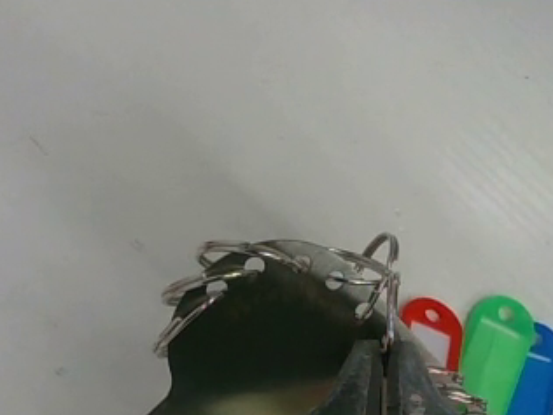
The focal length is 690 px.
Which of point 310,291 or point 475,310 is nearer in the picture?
point 310,291

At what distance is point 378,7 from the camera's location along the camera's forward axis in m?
0.26

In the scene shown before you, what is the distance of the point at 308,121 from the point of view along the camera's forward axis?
24.0 cm

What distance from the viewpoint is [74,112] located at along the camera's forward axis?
233mm

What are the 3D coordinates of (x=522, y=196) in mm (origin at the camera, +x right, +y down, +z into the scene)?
(89, -4, 238)

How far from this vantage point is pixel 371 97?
0.25 m

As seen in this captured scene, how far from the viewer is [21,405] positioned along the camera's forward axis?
0.20 m

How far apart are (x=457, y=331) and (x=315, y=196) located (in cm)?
6.5

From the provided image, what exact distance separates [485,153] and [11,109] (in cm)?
15.8

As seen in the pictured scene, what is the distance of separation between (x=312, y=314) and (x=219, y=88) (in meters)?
0.12

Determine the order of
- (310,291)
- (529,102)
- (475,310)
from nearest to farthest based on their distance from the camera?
(310,291) → (475,310) → (529,102)

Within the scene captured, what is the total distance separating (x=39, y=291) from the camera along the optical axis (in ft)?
0.70

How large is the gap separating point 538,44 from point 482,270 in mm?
98

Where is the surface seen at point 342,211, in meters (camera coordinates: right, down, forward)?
(0.022, 0.001, 0.230)

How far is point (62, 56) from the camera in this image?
240 millimetres

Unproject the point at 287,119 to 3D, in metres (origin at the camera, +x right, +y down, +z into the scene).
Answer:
(0.005, -0.030, 0.240)

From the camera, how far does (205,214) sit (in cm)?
22.6

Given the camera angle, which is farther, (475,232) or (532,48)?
(532,48)

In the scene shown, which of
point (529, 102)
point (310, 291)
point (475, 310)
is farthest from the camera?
point (529, 102)

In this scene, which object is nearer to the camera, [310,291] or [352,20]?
[310,291]

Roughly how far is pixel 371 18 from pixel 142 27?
3.18 inches

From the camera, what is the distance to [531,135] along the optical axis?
247mm

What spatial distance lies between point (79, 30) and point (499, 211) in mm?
154
